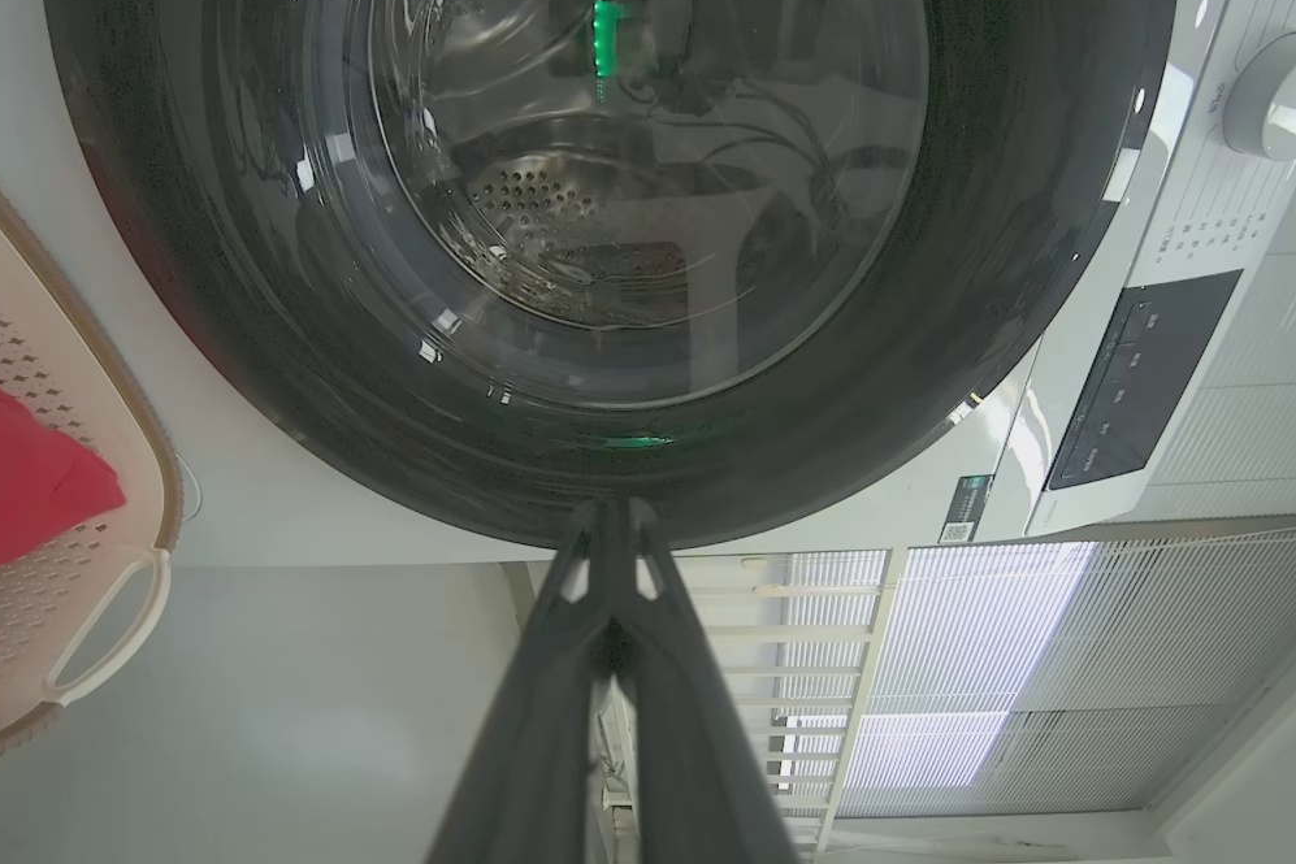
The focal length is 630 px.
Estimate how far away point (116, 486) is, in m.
0.413
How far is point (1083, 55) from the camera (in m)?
0.257
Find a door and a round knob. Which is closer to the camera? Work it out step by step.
Door: at (948, 325), depth ≈ 33.3 cm
Round knob: at (1287, 90), depth ≈ 28.9 cm
Depths: 28.9 < 33.3
Closer: round knob
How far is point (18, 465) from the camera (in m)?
0.332
